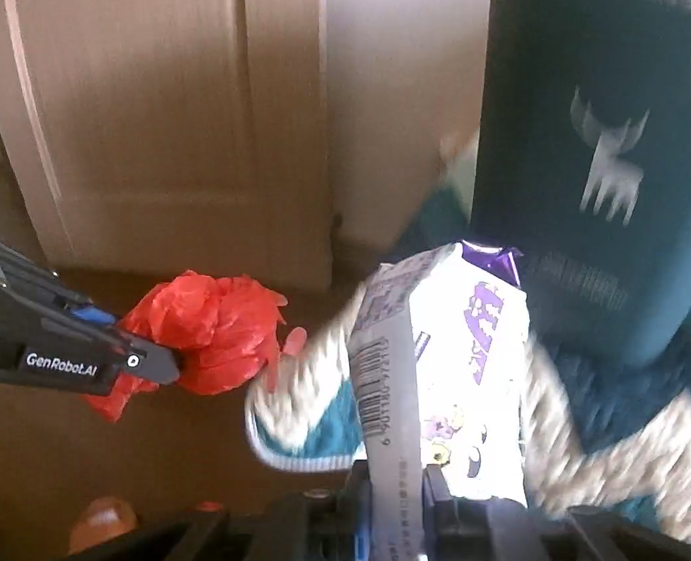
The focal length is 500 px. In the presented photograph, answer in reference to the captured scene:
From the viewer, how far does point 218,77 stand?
75.3 centimetres

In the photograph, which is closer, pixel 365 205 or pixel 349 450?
pixel 349 450

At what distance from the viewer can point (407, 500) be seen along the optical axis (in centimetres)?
10.9

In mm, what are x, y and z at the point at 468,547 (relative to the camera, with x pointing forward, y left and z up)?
(84, -23, -52)

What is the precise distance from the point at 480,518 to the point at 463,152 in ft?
2.047

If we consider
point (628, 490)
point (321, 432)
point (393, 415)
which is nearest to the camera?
point (393, 415)

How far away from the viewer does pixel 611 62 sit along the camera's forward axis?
22.5 centimetres

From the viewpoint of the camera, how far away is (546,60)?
250 mm

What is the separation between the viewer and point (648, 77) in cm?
21.7

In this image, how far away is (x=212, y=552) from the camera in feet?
0.237

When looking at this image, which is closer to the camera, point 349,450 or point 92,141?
point 349,450

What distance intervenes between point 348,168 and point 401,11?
0.322m

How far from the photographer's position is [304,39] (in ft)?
2.237

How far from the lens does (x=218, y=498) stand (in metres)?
0.677

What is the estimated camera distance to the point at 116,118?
83.7 cm

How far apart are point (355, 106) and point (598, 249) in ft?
2.040

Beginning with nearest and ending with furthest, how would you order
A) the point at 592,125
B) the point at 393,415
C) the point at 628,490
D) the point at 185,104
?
the point at 393,415 < the point at 592,125 < the point at 628,490 < the point at 185,104

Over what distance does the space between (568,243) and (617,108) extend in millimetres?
104

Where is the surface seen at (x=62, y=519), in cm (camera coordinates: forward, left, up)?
(64.3, 48.1, -36.2)

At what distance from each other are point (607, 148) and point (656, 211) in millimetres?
51

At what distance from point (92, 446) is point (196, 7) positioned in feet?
2.442

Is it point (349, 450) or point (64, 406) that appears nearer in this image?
point (349, 450)

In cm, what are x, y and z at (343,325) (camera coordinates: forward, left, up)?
(40.8, 0.1, -3.7)
